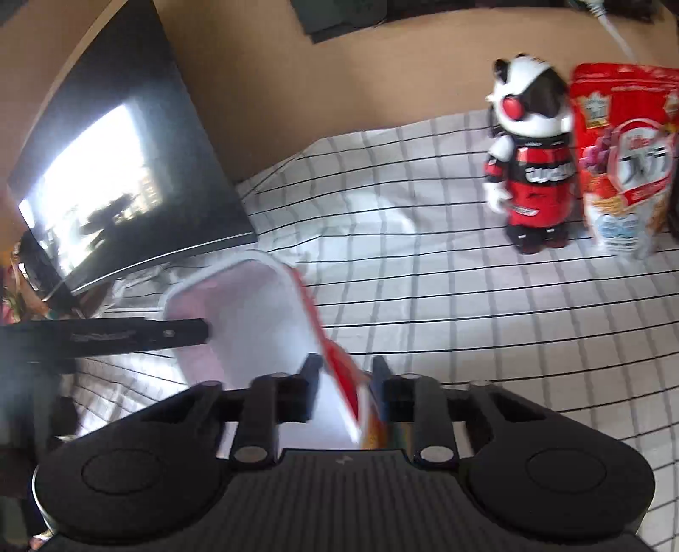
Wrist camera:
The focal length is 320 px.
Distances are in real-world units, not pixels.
Measure the spot at (414, 305) to the spot at (271, 345), straight line. Reply in plain English.
distance from the spot at (414, 305) to the spot at (271, 345) is roughly 24 cm
Which sits closer to the camera, the spot at (589, 118) or the spot at (472, 45), in this frame? Reply in plain English.
For the spot at (589, 118) versus the spot at (472, 45), closer to the camera is the spot at (589, 118).
Say the depth of the spot at (271, 345). Reply in plain English.
Judging by eye, the spot at (271, 345) is 18 cm from the camera.
The spot at (369, 250) nearer to the lens than the spot at (253, 336)? (Y/N)
N
Can you tell how far the spot at (454, 164) is from the camera? Reply in plain English.
In this image, the depth of the spot at (454, 164) is roughly 41 cm.
